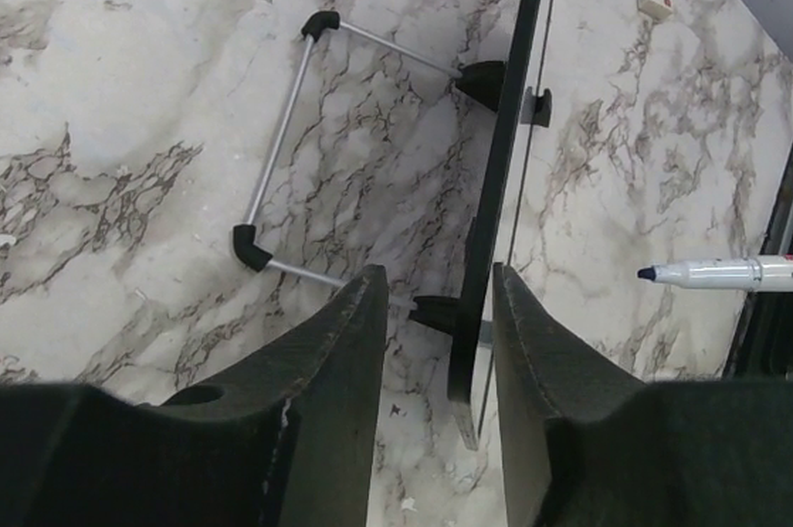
1. Say whether the white marker at (x=769, y=272) is less than 2 inches from the pincer tips. Yes or no?
no
